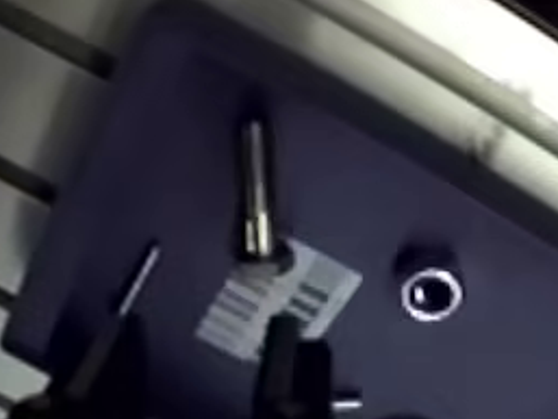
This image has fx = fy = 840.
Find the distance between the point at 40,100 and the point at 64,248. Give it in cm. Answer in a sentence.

That's roughly 5.0 cm.

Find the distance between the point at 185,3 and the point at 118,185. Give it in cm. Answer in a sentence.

That's roughly 6.2 cm.

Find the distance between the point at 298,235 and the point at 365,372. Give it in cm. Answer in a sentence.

That's roughly 5.6 cm.

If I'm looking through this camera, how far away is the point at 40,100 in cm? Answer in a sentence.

That's 25.3 cm.

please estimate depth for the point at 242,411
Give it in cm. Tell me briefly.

28.9 cm from the camera.

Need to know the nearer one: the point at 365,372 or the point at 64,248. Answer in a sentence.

It's the point at 64,248.

